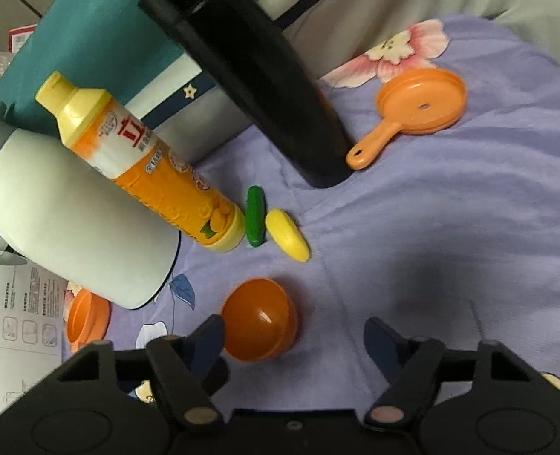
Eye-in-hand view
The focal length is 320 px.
Depth-wise, how much farther is the surface at (151,110) than the surface at (424,148)?
=> roughly 7.5 cm
Depth-wise, how much farther is the surface at (435,75) than the surface at (512,245)?
=> roughly 10.0 cm
Depth-wise, how much farther is the surface at (264,133) than the surface at (160,20)?
=> roughly 9.1 cm
